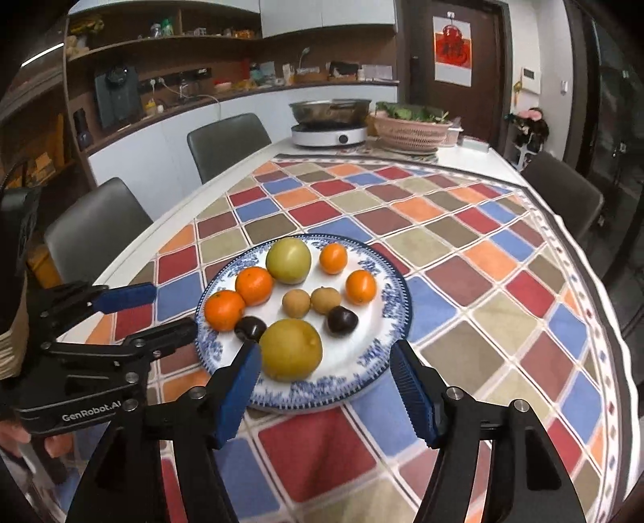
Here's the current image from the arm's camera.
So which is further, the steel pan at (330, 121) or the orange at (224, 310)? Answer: steel pan
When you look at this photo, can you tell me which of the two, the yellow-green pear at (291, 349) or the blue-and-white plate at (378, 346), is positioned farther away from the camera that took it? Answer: blue-and-white plate
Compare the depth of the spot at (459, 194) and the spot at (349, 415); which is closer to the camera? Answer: spot at (349, 415)
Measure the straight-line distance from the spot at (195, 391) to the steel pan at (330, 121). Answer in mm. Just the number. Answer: 738
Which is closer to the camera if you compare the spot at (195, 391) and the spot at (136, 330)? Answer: spot at (195, 391)
